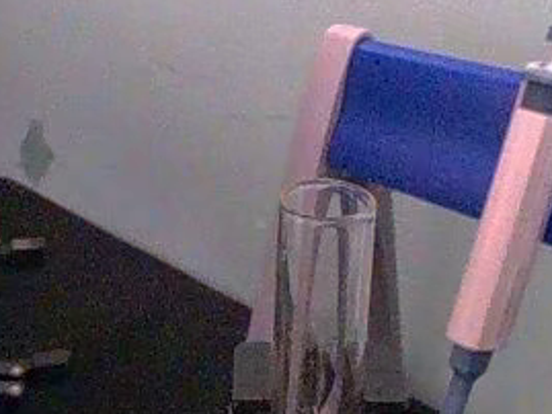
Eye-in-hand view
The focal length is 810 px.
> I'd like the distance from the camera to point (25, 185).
Roughly 92.1 cm.
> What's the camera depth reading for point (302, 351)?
Roughly 14.2 cm.
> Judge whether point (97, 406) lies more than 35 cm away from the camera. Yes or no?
Yes.
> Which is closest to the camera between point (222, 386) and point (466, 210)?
Point (466, 210).
